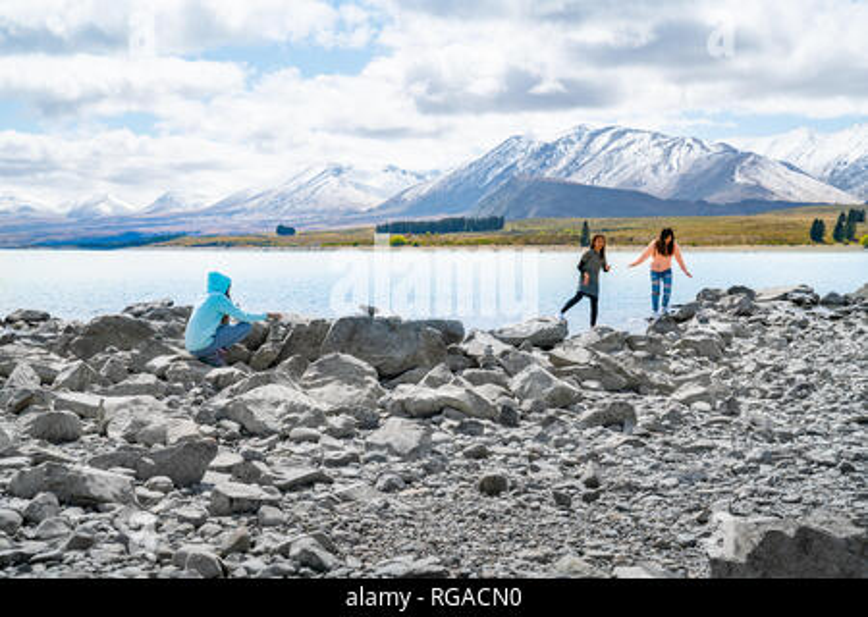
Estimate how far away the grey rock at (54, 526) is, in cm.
519.9
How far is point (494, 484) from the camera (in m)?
6.359
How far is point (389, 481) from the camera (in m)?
6.543
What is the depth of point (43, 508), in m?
5.473
